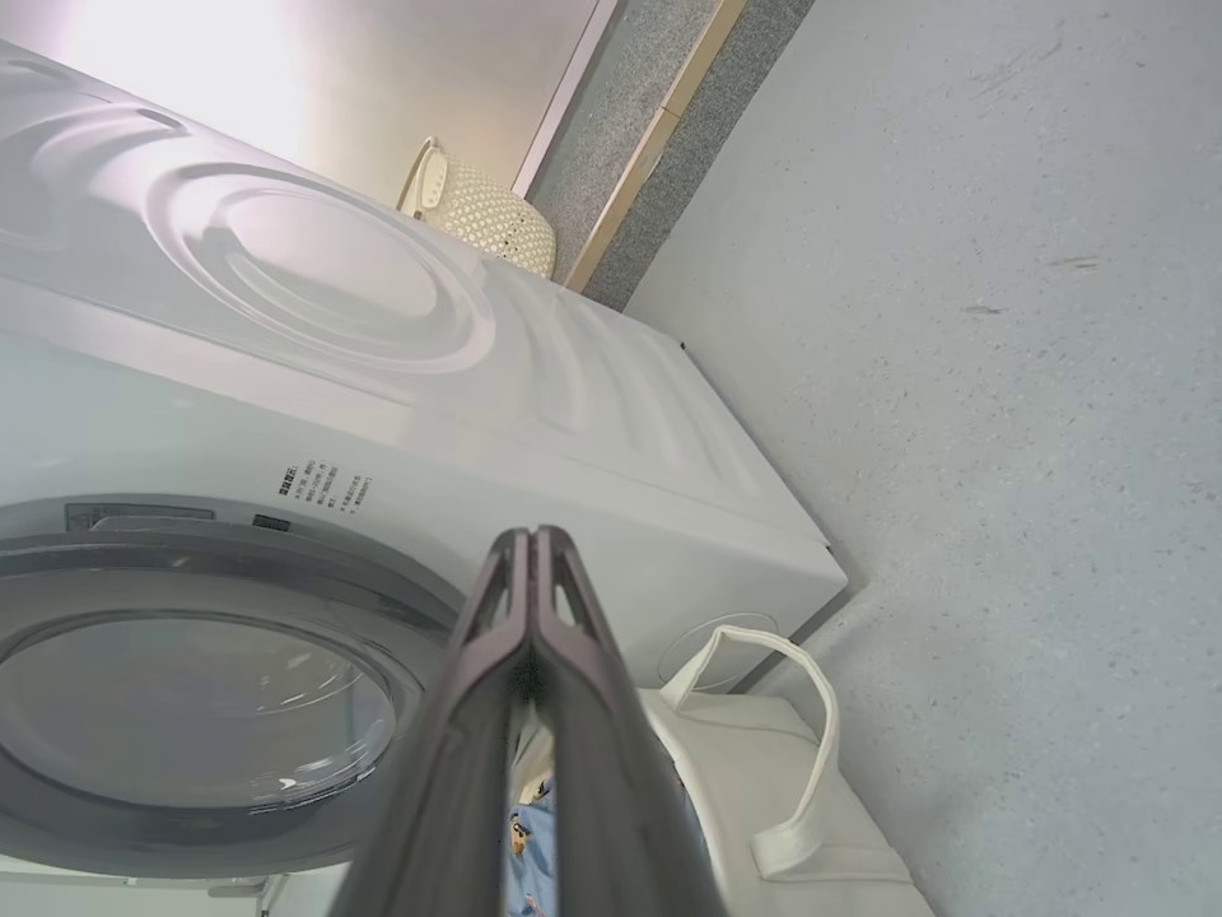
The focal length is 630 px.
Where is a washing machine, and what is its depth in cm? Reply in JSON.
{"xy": [155, 412], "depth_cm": 32.4}
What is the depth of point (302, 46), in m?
1.032
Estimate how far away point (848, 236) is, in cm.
68.8
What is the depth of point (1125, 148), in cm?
45.9
